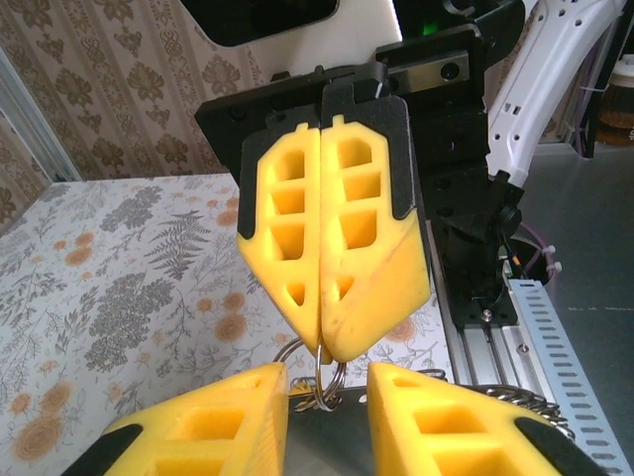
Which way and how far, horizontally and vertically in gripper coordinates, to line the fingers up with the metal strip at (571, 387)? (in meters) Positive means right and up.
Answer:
[0.250, -0.231]
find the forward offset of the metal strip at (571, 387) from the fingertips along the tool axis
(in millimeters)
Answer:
213
